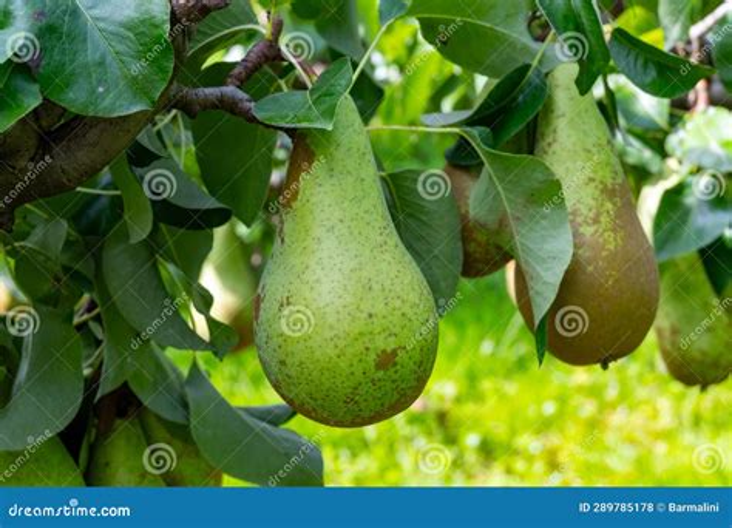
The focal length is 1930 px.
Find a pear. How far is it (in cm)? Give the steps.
Pixel: (342, 289)
Edge pixels: (342, 101), (354, 425)
Apparent span = sqrt((354 - 342)^2 + (425 - 101)^2) = 324 px
Real span ≈ 11.7 cm
Distance = focal length * real span / apparent span = 1930 * 11.7 / 324 = 69.7 cm
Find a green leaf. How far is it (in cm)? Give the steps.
Pixel: (525, 218)
Edge pixels: (468, 128), (555, 297)
Apparent span = sqrt((555 - 468)^2 + (297 - 128)^2) = 190 px
Real span ≈ 7.2 cm
Distance = focal length * real span / apparent span = 1930 * 7.2 / 190 = 73.1 cm
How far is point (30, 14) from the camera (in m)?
0.663
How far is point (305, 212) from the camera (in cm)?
71.7
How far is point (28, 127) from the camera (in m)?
0.701
